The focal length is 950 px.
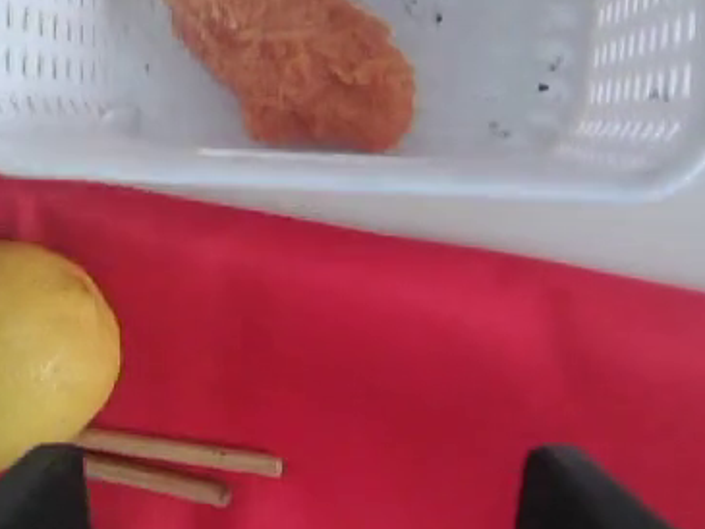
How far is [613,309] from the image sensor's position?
0.247 m

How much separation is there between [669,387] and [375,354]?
75 millimetres

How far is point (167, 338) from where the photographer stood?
25.9 centimetres

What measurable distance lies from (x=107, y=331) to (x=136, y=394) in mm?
32

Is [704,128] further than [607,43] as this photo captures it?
No

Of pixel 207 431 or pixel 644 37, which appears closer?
pixel 644 37

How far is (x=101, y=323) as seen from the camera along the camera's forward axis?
0.236m

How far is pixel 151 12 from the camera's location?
0.255 metres

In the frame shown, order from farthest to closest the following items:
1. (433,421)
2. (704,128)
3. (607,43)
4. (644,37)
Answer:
(433,421)
(607,43)
(644,37)
(704,128)

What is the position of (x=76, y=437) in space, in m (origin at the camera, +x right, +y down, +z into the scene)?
(-0.077, 0.048, 0.264)

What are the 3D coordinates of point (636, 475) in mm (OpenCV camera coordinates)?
(73, 55, 253)

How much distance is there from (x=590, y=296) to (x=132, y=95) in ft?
0.438

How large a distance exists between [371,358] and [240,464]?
0.155 ft

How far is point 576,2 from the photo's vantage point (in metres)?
0.247

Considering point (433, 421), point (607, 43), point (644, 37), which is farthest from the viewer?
point (433, 421)

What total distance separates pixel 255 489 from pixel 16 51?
13.2 cm

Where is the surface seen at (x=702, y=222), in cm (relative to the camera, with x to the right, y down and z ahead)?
(9.0, -1.1, 25.4)

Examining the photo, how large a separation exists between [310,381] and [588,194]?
11.3cm

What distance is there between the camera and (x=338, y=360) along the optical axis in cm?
25.6

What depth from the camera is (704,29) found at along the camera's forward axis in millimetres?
172

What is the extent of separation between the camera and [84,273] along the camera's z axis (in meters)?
0.243

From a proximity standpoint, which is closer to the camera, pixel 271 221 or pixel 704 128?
pixel 704 128

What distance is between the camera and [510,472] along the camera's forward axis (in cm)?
25.7
